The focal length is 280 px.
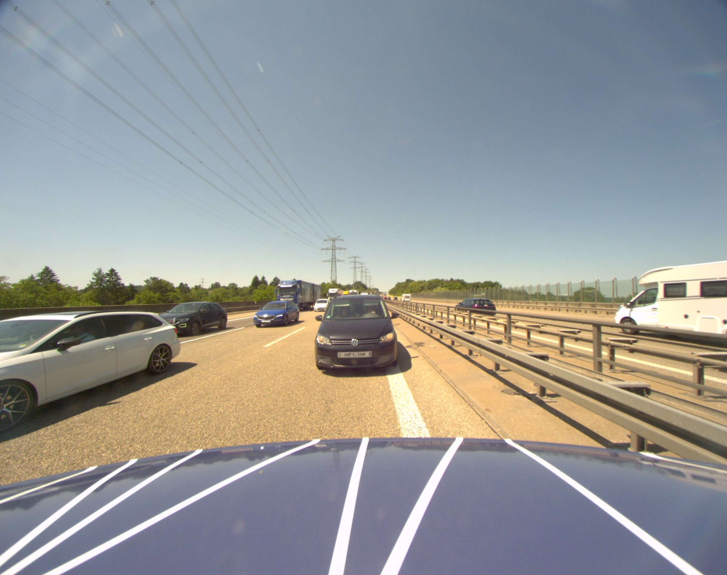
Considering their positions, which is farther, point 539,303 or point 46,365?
point 539,303

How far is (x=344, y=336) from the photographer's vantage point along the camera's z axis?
563 cm

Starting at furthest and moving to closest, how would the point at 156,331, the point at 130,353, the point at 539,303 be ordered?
the point at 539,303
the point at 156,331
the point at 130,353

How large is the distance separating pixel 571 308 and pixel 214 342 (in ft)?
115

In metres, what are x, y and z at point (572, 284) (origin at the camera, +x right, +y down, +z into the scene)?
(24.64, -0.37, 32.50)

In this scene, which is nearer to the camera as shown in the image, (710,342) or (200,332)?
(710,342)

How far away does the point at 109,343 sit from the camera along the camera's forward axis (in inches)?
199

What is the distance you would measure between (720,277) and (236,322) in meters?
24.2

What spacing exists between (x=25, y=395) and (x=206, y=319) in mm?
10445

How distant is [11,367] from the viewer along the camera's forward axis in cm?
360

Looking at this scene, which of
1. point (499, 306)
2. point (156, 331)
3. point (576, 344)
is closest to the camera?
point (576, 344)

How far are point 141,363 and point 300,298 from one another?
94.3 ft

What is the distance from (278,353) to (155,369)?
330 centimetres

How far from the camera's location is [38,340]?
15.8ft

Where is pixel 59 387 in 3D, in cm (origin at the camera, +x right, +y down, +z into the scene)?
(-441, 145, 401)

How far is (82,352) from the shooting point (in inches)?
176

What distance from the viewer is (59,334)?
14.2 feet

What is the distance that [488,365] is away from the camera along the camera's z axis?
4.43 meters

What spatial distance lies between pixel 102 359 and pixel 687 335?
16.7 metres

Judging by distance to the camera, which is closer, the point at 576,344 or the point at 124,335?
the point at 124,335

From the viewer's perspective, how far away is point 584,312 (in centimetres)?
3016

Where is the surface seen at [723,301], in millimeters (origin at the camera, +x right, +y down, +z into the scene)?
(11639, 456, 8855)

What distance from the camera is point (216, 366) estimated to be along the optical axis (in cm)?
708
